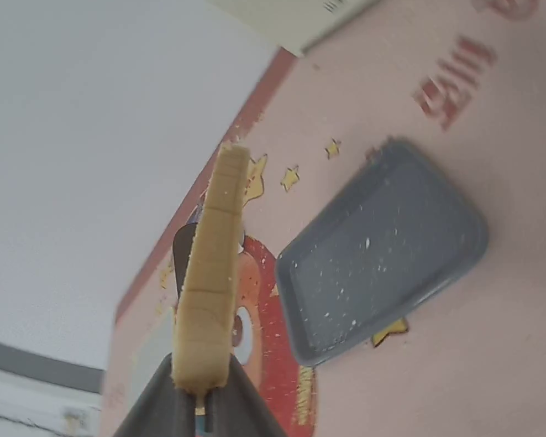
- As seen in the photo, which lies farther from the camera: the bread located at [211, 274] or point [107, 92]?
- Point [107, 92]
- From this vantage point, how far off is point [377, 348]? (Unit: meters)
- 0.177 meters
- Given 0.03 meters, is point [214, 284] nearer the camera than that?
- No
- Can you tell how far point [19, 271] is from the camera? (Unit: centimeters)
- 69.8 centimeters
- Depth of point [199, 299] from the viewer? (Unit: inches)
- 2.6 inches
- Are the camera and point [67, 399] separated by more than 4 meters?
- No
